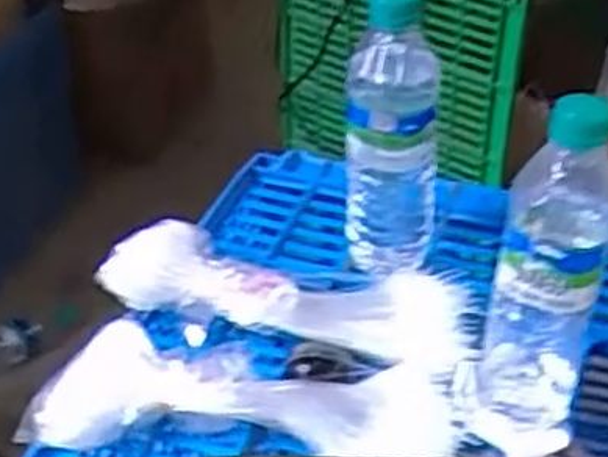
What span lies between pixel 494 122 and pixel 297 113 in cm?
42.1

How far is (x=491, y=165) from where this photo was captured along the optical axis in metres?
1.415

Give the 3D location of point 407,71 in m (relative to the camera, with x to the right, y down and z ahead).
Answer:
(0.072, -0.109, 0.715)

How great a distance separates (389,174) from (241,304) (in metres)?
0.141

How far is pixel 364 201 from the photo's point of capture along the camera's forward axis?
2.503 feet

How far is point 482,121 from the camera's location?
4.580 ft

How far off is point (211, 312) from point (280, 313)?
1.97 inches

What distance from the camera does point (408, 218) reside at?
2.593ft

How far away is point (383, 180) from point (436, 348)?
12.8 cm

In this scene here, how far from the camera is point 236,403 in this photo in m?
0.645

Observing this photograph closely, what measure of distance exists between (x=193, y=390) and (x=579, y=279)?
24.8 cm

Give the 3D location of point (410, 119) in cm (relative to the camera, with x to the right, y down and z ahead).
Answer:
(7.3, -7.4, 70.4)

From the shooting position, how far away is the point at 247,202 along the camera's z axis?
0.891 m

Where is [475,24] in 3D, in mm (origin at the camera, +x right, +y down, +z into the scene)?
(221, -261, 1320)

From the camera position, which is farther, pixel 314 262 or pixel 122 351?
pixel 314 262

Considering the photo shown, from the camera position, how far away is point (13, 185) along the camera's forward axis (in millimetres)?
1673

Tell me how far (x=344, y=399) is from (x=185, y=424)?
0.334ft

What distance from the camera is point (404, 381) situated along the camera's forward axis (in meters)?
0.673

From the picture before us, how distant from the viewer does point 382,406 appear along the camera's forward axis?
0.653 meters
